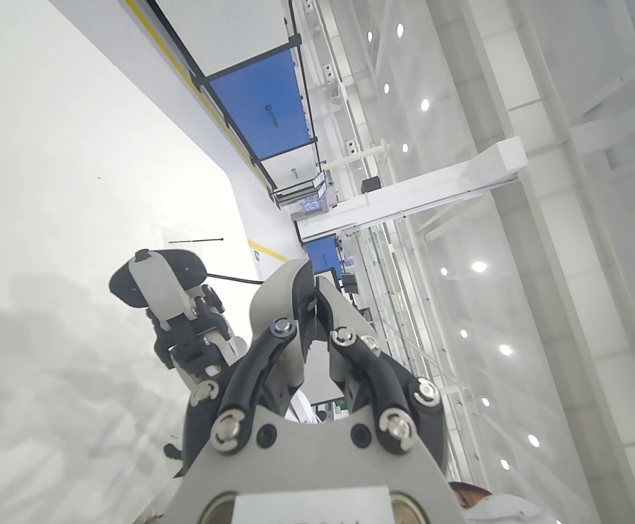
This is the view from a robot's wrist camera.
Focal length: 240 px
Of the surface at column 489, row 68 and the surface at column 399, row 95, the more remote from the camera is the surface at column 399, row 95.
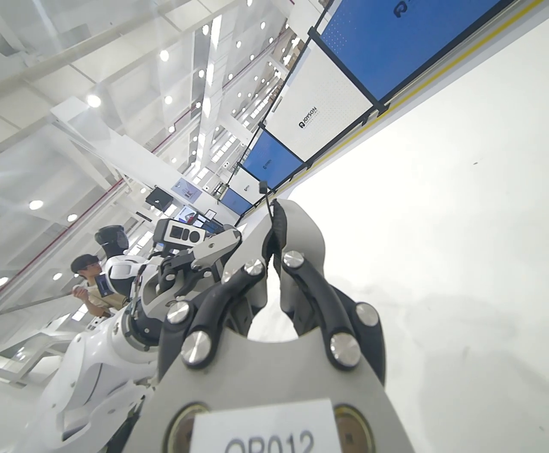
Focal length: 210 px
Of the surface at column 227, row 82 and the surface at column 387, row 290, the more remote from the camera is the surface at column 227, row 82.
